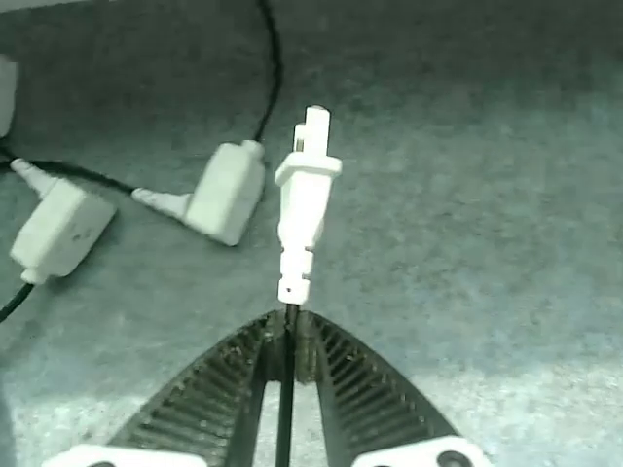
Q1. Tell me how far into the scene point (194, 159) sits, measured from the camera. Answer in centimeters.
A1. 25.6

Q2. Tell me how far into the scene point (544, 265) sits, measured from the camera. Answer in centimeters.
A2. 23.7

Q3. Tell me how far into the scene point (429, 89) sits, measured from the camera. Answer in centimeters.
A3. 25.8

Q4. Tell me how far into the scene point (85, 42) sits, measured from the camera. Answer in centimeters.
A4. 27.2

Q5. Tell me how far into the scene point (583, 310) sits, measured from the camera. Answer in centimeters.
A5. 23.2

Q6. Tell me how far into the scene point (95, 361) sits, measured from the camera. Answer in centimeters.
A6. 23.8

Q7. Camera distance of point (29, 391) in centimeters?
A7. 23.7

